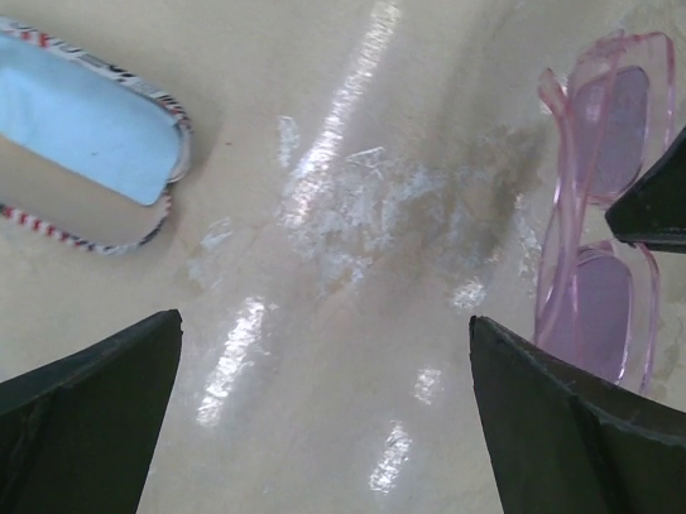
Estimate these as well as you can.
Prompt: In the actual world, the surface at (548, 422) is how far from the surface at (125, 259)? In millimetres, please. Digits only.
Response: 287

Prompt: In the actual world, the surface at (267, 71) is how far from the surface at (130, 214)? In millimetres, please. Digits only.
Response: 123

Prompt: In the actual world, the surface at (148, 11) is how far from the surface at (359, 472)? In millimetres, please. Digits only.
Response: 324

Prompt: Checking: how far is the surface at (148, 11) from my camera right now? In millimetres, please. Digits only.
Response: 306

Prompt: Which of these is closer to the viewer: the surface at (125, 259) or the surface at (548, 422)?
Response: surface at (548, 422)

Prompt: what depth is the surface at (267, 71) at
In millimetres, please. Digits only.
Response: 308

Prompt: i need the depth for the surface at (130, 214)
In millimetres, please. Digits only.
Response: 305

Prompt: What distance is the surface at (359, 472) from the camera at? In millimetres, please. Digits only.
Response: 322

